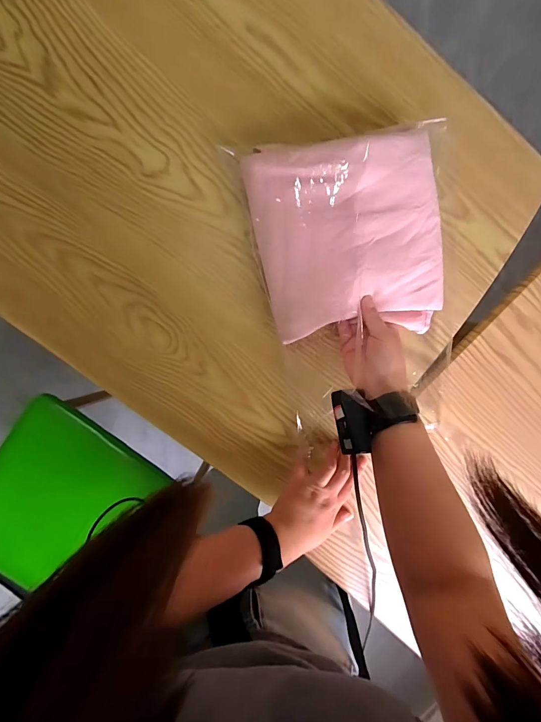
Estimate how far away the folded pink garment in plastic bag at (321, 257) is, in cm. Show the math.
Edge pixels: (332, 140), (332, 434)
Real size ≈ 35.9 cm
Size in the image = 434 - 140 = 294 px
Focal length ≈ 360 px
Depth = focal length × real size / size in the image = 360 × 35.9 / 294 = 44.0 cm
